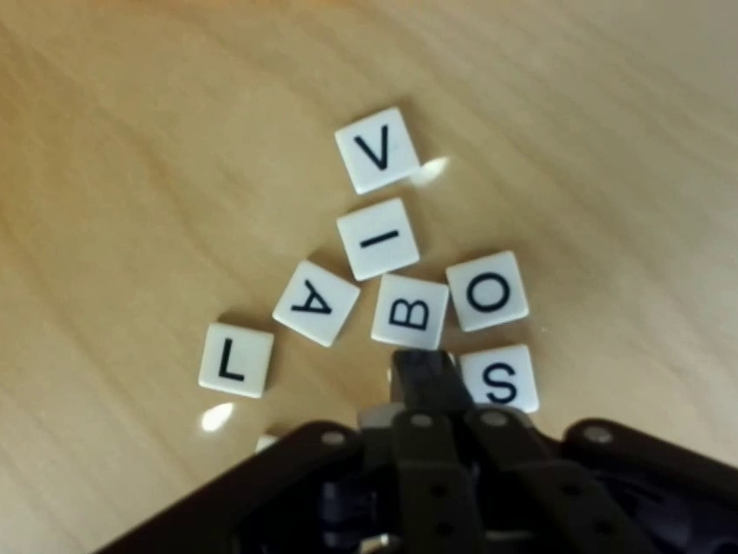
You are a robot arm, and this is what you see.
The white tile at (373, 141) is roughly 2 centimetres across.
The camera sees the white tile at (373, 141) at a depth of 17 centimetres.
